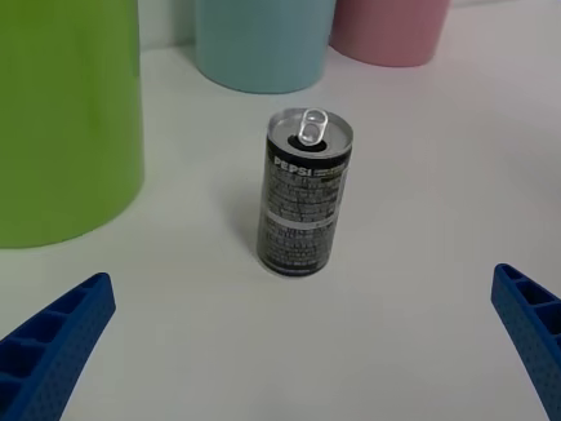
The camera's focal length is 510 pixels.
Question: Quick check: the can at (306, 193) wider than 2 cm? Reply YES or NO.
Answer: YES

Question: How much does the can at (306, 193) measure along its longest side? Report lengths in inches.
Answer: close to 4.4 in

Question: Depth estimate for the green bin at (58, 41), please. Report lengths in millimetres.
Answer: 268 mm from the camera.

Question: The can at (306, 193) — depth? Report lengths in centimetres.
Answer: Somewhere near 29.9 cm.

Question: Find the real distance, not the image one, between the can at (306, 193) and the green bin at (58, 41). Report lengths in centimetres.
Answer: About 15.9 cm.

